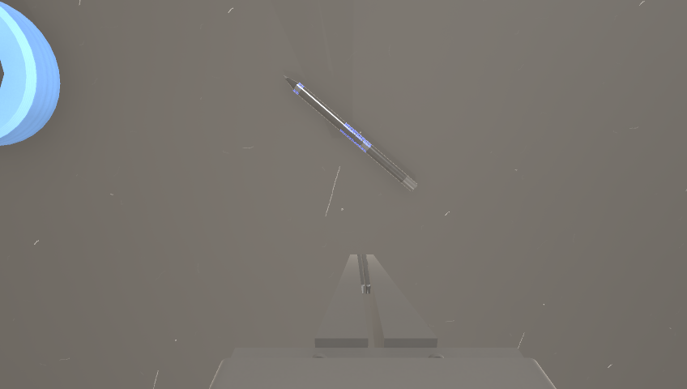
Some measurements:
<question>Compute the norm of the vector from the pen at 351,134 to the spot at pixel 321,196.</question>
<answer>49 millimeters</answer>
<question>Tell me if the spot at pixel 203,122 is farther away than the spot at pixel 642,165.</question>
<answer>no</answer>
<question>i need the depth for the pen at 351,134</question>
<answer>213 millimeters</answer>
<question>depth from camera for the spot at pixel 561,10</question>
<answer>219 millimeters</answer>
